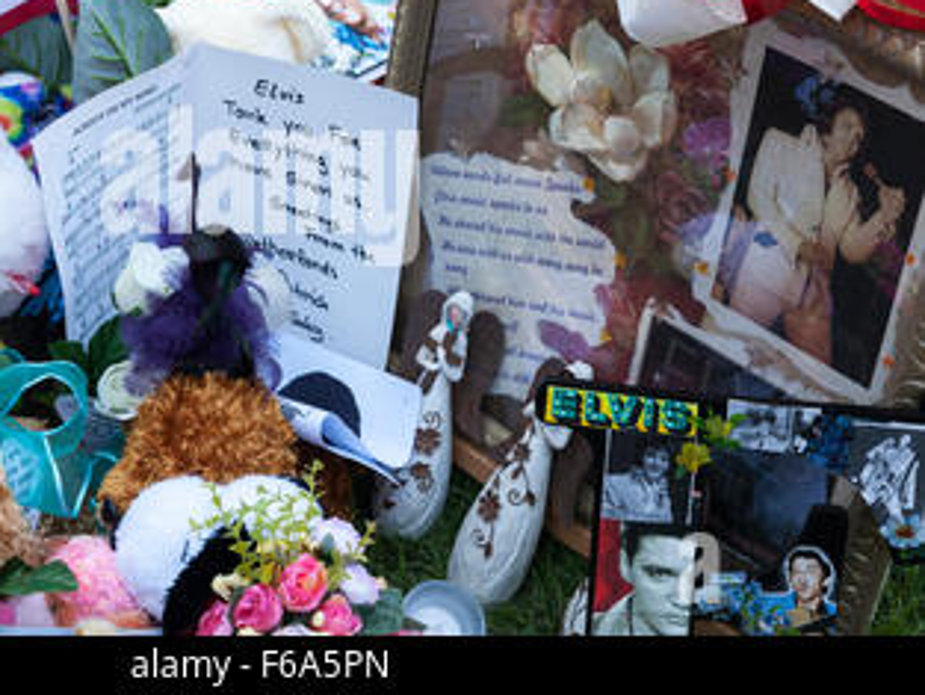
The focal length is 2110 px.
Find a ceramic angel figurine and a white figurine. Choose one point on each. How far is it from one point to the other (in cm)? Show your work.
Ceramic angel figurine: pixel (432, 427), depth: about 169.3 cm
White figurine: pixel (506, 516), depth: about 163.1 cm
Difference in the image plane: about 8.1 cm
Depth difference = 169.3 - 163.1 = 6.2 cm
Total distance = sqrt(difference in the image plane^2 + depth difference^2) = sqrt(8.1^2 + 6.2^2) = 10.2 cm
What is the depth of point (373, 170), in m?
1.679
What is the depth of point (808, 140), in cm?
147.3
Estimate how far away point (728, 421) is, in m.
1.482
